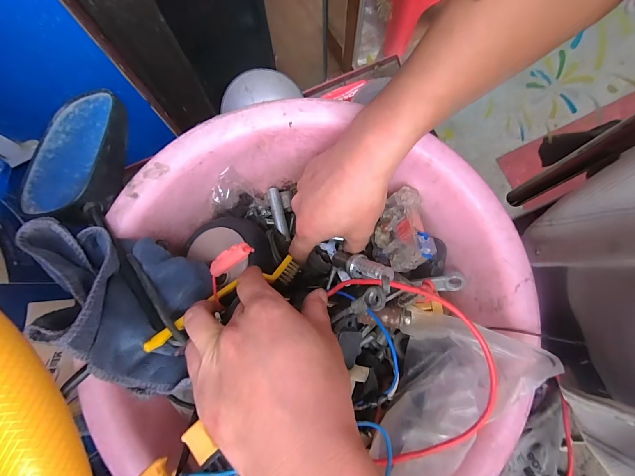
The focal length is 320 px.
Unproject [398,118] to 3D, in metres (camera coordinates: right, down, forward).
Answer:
(0.057, -0.084, 0.224)

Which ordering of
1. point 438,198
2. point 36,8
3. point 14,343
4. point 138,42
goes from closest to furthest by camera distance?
point 14,343 < point 438,198 < point 36,8 < point 138,42

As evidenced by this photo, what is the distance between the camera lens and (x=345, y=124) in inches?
11.79

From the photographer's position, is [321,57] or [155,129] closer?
[155,129]

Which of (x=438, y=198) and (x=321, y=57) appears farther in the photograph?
(x=321, y=57)

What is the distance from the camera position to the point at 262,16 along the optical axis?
2.941ft

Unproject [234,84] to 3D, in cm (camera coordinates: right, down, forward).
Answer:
(-9.9, -18.3, 38.3)

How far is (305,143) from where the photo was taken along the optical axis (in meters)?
0.322

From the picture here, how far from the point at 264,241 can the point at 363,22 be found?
122.4cm

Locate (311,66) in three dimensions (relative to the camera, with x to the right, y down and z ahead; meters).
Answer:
(-0.024, -0.703, 1.310)

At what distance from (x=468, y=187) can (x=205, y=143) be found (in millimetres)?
242

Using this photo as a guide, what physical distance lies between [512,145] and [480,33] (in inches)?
47.37

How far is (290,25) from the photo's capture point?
1.311 meters

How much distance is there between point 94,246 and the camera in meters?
0.256

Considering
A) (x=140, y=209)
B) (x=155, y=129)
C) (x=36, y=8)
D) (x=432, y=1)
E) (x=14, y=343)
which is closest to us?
(x=14, y=343)

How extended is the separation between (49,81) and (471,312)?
604 mm

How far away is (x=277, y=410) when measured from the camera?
0.510 feet

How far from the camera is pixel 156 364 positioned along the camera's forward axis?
0.240 metres

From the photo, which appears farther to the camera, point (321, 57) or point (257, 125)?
point (321, 57)

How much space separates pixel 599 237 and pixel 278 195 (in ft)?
1.029

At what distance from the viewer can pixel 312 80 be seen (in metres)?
1.313

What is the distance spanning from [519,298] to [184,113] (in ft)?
2.222

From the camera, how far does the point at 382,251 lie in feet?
1.121
